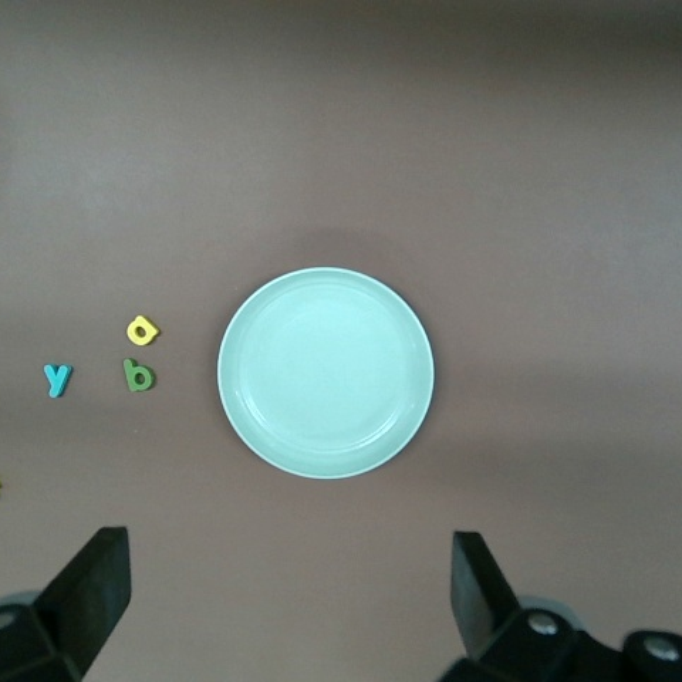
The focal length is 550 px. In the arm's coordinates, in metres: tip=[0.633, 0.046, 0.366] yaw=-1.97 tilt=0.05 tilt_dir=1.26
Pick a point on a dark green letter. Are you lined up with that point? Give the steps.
Dark green letter: at (138, 375)
Going straight down, the gripper lands at: (336, 360)
Gap right in the picture ≈ -0.195 m
Gap up in the picture ≈ -0.015 m
Picture right, in the arm's axes = (cos(yaw), sin(yaw)) = (cos(-1.97), sin(-1.97)) = (-0.389, -0.921)
Picture up, in the arm's axes = (-sin(yaw), cos(yaw)) = (0.921, -0.389)
Move = gap right × picture right + gap up × picture up = -0.195 × (-0.389, -0.921) + (-0.015) × (0.921, -0.389) = (0.062, 0.185) m
Goal = tip + move = (0.633, 0.046) + (0.062, 0.185) = (0.695, 0.231) m
Distance to move = √(0.062² + 0.185²) = 0.195 m
Lined up (within 0.02 m)? 0.195 ≥ 0.02, so no
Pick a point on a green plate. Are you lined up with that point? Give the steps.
Green plate: at (326, 371)
Going straight down, the gripper lands at: (336, 360)
Gap right in the picture ≈ -0.011 m
Gap up in the picture ≈ -0.011 m
Picture right, in the arm's axes = (cos(yaw), sin(yaw)) = (cos(-1.97), sin(-1.97)) = (-0.389, -0.921)
Picture up, in the arm's axes = (-sin(yaw), cos(yaw)) = (0.921, -0.389)
Move = gap right × picture right + gap up × picture up = -0.011 × (-0.389, -0.921) + (-0.011) × (0.921, -0.389) = (-0.006, 0.014) m
Goal = tip + move = (0.633, 0.046) + (-0.006, 0.014) = (0.627, 0.060) m
Distance to move = √((-0.006)² + 0.014²) = 0.015 m
Lined up (within 0.02 m)? 0.015 < 0.02, so yes
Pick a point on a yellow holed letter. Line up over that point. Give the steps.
Yellow holed letter: at (141, 330)
Going straight down, the gripper lands at: (336, 360)
Gap right in the picture ≈ -0.190 m
Gap up in the picture ≈ 0.029 m
Picture right, in the arm's axes = (cos(yaw), sin(yaw)) = (cos(-1.97), sin(-1.97)) = (-0.389, -0.921)
Picture up, in the arm's axes = (-sin(yaw), cos(yaw)) = (0.921, -0.389)
Move = gap right × picture right + gap up × picture up = -0.190 × (-0.389, -0.921) + 0.029 × (0.921, -0.389) = (0.101, 0.164) m
Goal = tip + move = (0.633, 0.046) + (0.101, 0.164) = (0.734, 0.210) m
Distance to move = √(0.101² + 0.164²) = 0.193 m
Lined up before the move (within 0.02 m)? 0.193 ≥ 0.02, so no
